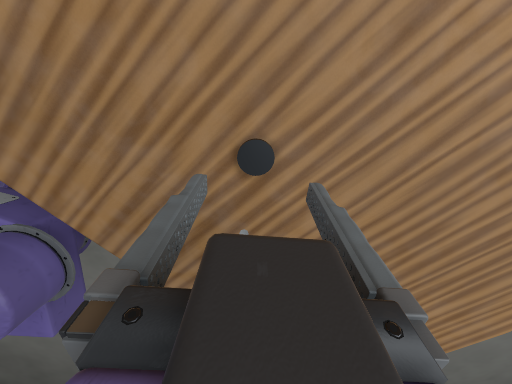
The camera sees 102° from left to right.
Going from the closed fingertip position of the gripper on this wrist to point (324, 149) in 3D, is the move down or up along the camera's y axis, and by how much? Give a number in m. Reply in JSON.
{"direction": "up", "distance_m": 0.047}

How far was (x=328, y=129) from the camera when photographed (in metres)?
0.234

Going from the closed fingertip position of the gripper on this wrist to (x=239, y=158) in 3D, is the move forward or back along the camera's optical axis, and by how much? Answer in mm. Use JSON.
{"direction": "forward", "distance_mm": 75}

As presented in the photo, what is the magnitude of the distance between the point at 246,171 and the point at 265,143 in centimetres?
4.1

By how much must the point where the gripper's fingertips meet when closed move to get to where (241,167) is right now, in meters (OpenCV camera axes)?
(-0.019, -0.026, 0.080)

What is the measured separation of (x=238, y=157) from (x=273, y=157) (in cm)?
4.1

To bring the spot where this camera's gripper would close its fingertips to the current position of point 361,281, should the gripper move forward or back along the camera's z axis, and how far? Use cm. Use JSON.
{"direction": "back", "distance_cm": 8.6}

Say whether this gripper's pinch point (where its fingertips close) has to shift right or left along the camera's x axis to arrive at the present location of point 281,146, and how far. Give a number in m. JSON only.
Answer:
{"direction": "right", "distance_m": 0.028}

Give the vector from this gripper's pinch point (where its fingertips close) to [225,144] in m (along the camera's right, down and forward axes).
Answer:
(-0.037, -0.052, 0.074)

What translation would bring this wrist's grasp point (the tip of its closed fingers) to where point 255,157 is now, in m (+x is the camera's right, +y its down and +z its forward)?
(-0.002, -0.037, 0.074)

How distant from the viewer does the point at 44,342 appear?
6.235 ft

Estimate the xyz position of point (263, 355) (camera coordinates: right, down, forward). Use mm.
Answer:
(1, 22, 28)

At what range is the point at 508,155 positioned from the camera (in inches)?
9.71

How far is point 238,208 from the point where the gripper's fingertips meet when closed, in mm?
119

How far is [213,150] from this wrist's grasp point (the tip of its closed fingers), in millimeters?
103

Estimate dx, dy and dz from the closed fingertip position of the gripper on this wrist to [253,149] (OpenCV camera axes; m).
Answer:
(-0.004, -0.045, 0.070)

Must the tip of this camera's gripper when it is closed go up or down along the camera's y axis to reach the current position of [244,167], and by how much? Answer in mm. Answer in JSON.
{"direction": "up", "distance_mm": 26}

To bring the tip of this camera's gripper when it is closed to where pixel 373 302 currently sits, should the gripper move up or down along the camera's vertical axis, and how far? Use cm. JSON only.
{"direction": "down", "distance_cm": 3.6}

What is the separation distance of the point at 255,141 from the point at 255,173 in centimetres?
3.9

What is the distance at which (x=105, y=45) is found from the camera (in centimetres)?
20.0
